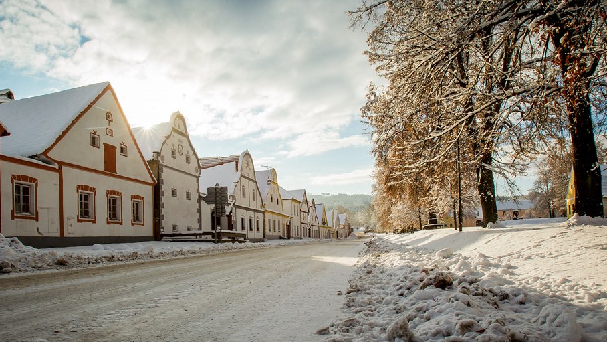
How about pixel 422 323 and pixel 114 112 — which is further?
pixel 114 112

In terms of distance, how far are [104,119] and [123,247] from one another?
749 centimetres

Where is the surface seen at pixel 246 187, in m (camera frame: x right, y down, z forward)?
(-6.05, 1.78, 38.59)

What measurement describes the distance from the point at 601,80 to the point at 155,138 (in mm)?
24077

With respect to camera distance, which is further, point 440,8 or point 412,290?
point 440,8

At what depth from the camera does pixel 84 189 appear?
17.7m

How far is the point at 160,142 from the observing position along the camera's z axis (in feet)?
81.0

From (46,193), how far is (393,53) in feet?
49.6

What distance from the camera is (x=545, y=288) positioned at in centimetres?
449

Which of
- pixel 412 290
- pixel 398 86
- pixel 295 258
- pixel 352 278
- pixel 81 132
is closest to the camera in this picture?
pixel 412 290

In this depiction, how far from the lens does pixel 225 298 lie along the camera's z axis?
17.7 ft

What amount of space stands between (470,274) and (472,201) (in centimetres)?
2422

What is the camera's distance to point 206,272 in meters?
8.60

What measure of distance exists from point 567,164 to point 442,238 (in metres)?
5.07

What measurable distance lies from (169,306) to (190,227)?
23767 millimetres

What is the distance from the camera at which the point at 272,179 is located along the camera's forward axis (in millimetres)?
50539

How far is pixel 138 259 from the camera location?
517 inches

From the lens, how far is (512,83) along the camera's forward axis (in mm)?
8785

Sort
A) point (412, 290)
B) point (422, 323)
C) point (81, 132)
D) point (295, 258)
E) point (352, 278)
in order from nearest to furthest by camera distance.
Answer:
point (422, 323) < point (412, 290) < point (352, 278) < point (295, 258) < point (81, 132)

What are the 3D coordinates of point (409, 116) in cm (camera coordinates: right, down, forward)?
(292, -149, 995)

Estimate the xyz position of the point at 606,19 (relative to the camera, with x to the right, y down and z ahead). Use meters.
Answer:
(4.30, -2.15, 5.09)

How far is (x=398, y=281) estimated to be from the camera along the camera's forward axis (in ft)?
18.8

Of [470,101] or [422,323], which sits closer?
[422,323]
